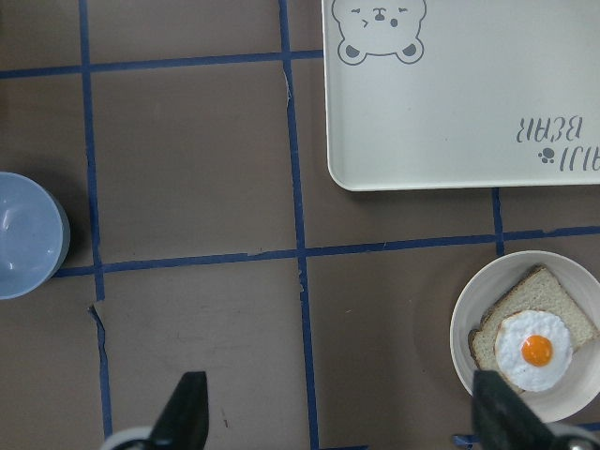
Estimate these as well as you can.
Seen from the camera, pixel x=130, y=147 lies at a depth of 20 inches.
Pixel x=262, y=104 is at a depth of 21 inches.
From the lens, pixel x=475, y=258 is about 21 inches away.
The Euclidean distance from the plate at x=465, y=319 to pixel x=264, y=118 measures 13 inches.
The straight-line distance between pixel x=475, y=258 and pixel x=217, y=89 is 15 inches.
